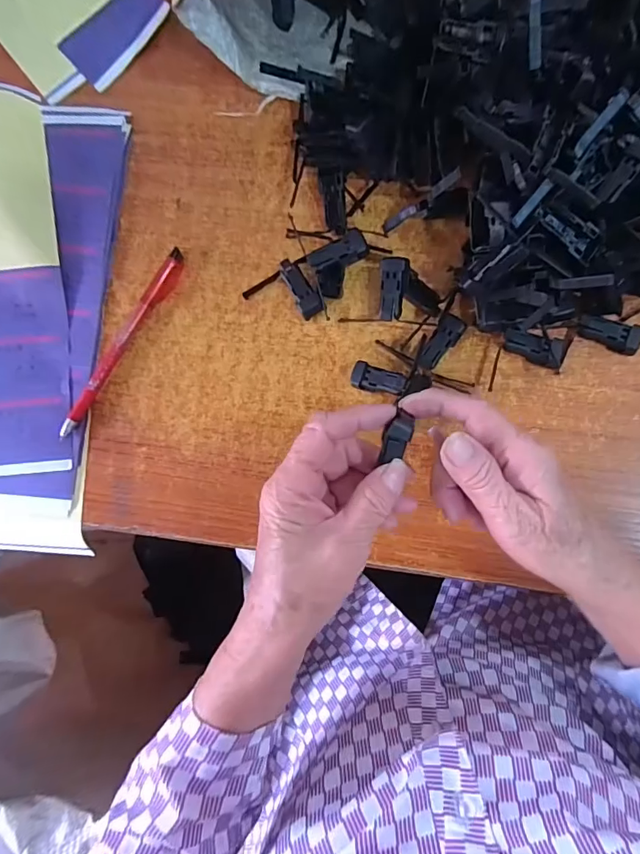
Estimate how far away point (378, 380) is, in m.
0.340
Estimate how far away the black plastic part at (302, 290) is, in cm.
36.2
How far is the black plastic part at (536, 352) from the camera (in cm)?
34.5
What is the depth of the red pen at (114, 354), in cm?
36.8
